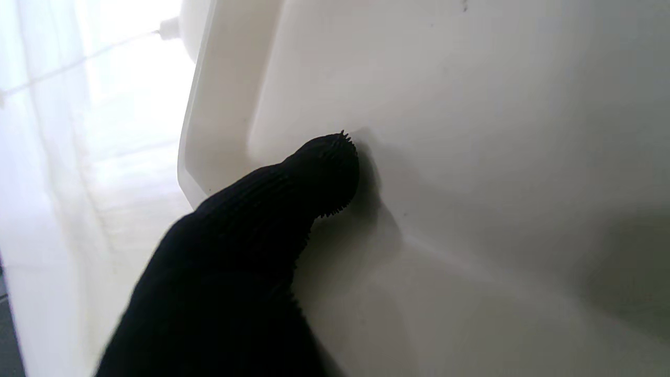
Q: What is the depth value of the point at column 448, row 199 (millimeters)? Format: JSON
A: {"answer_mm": 96}
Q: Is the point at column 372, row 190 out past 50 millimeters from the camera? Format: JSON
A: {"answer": true}
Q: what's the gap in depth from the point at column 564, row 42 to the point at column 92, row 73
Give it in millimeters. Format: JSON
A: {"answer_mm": 337}
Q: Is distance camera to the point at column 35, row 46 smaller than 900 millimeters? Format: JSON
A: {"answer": true}
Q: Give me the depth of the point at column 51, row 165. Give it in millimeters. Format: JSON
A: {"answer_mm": 459}
